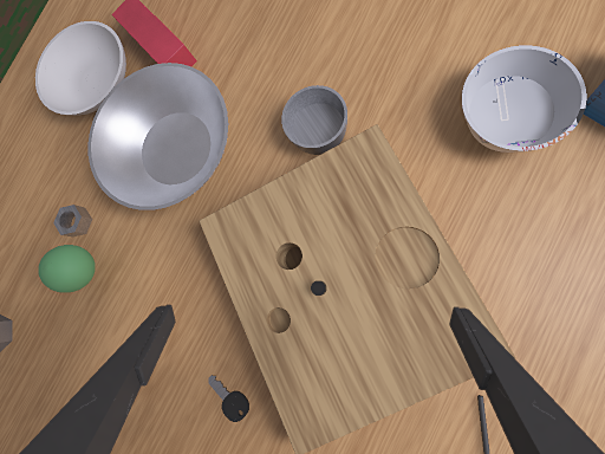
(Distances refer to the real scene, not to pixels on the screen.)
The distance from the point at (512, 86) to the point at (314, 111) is 6.0 inches.
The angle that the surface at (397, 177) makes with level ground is 0 degrees.
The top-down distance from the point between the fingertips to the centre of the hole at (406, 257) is 2.0 inches.
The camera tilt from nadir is 15 degrees.
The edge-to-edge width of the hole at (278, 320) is 0.7 inches.
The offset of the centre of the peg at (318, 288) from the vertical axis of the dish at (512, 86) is 7.6 inches.
